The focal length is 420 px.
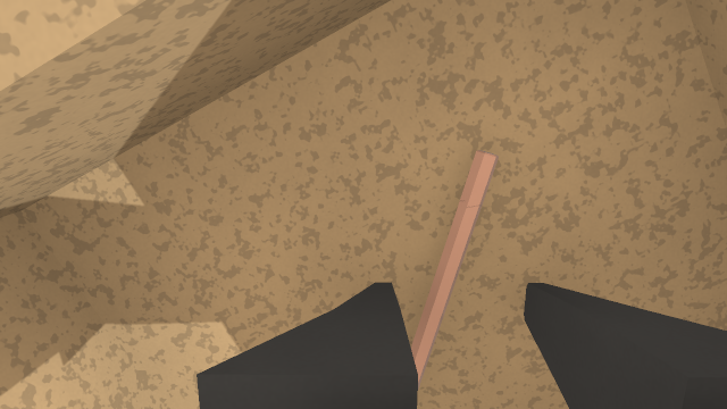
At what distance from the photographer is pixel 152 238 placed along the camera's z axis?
0.109m

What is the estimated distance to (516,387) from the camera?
11.8 cm

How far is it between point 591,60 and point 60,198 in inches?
5.20

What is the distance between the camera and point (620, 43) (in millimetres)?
95

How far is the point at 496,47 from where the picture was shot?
0.096 m

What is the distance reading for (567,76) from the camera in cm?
9.7

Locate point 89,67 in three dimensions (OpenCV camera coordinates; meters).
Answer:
(-0.029, -0.014, 0.045)

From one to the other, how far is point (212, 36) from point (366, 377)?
0.049 meters

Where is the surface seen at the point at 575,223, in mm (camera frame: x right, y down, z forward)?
(53, 5, 106)

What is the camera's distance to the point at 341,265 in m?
0.110

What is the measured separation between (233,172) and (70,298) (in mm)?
54

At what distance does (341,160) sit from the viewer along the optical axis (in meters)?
0.103

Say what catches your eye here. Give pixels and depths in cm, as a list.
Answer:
- bin (344, 181): 10.4 cm

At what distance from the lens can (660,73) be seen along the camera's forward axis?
96 millimetres
